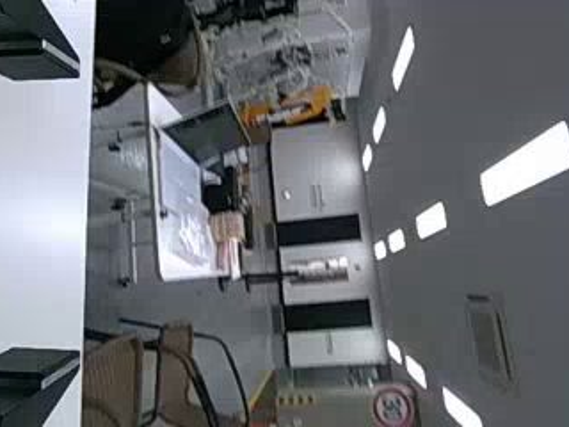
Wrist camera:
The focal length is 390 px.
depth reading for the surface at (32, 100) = 47 cm.
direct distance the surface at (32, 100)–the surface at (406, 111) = 600 cm.
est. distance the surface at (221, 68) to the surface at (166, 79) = 365 cm.
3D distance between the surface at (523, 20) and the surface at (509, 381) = 294 cm.
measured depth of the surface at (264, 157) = 934 cm.
